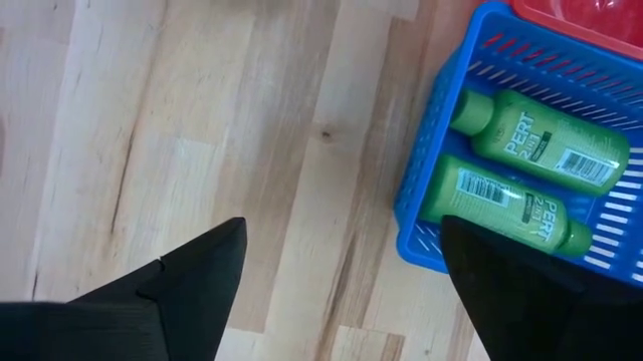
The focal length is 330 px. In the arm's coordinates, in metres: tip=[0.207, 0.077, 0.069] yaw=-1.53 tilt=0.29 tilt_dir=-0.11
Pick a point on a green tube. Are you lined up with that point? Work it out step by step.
Green tube: at (566, 149)
Going straight down, the gripper lands at: (331, 201)
Offset right in the picture ≈ 0.121 m
Offset up in the picture ≈ 0.030 m
Picture right, in the arm's axes = (cos(yaw), sin(yaw)) = (cos(-1.53), sin(-1.53)) = (0.041, -0.999)
Picture up, in the arm's axes = (-sin(yaw), cos(yaw)) = (0.999, 0.041)
Move = offset right × picture right + offset up × picture up = 0.121 × (0.041, -0.999) + 0.030 × (0.999, 0.041) = (0.035, -0.120) m
New position = tip + move = (0.207, 0.077) + (0.035, -0.120) = (0.242, -0.043) m
Length of the move = √(0.035² + (-0.120)²) = 0.125 m
Lined up (within 0.02 m)? 0.125 ≥ 0.02, so no
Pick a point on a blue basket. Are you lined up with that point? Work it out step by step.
Blue basket: at (516, 56)
Going straight down, the gripper lands at: (331, 201)
Offset right in the picture ≈ 0.086 m
Offset up in the picture ≈ 0.074 m
Picture right, in the arm's axes = (cos(yaw), sin(yaw)) = (cos(-1.53), sin(-1.53)) = (0.041, -0.999)
Picture up, in the arm's axes = (-sin(yaw), cos(yaw)) = (0.999, 0.041)
Move = offset right × picture right + offset up × picture up = 0.086 × (0.041, -0.999) + 0.074 × (0.999, 0.041) = (0.077, -0.083) m
New position = tip + move = (0.207, 0.077) + (0.077, -0.083) = (0.284, -0.006) m
Length of the move = √(0.077² + (-0.083)²) = 0.113 m
Lined up (within 0.02 m)? 0.113 ≥ 0.02, so no
